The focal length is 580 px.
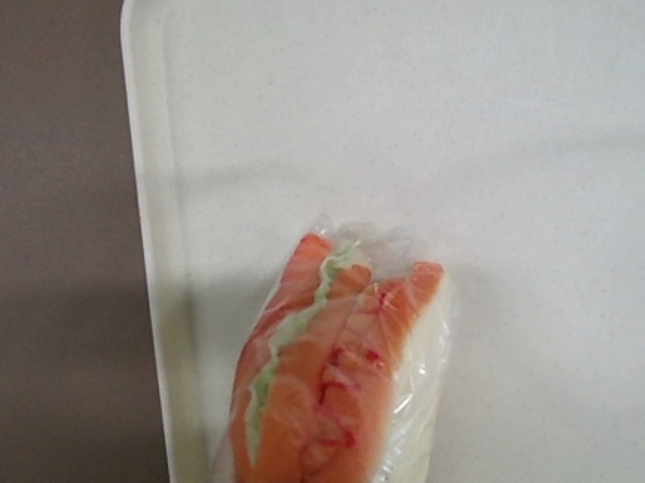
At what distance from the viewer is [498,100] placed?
0.203 metres

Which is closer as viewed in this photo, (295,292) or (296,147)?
(295,292)

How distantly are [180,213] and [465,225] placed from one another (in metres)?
0.105

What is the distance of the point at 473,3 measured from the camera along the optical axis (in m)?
0.202

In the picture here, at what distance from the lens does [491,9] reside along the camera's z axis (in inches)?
7.92

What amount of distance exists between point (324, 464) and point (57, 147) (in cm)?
16.5

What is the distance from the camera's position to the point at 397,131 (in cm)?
20.8

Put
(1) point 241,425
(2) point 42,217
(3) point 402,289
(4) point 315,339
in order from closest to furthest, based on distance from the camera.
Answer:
(1) point 241,425
(4) point 315,339
(3) point 402,289
(2) point 42,217

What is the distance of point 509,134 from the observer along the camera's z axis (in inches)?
7.99

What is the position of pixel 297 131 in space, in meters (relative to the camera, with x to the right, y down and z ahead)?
(-0.008, -0.039, 0.212)

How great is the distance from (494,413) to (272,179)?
12.0 centimetres

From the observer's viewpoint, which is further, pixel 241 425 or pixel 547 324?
pixel 547 324

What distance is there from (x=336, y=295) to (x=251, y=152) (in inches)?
2.58

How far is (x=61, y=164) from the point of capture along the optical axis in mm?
226

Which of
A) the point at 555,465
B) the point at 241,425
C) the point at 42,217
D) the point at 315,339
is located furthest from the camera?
the point at 42,217

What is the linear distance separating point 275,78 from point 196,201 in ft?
0.174

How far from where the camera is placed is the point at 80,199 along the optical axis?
226 mm

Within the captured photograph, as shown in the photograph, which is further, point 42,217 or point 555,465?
point 42,217

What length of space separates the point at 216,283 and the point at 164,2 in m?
0.101

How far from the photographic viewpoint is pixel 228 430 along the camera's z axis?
140mm

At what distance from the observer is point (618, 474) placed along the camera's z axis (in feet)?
0.673

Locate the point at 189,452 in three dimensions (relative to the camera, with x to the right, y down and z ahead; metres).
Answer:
(-0.052, 0.083, 0.224)

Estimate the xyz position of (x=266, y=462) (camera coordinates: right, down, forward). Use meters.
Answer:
(-0.013, 0.050, 0.127)
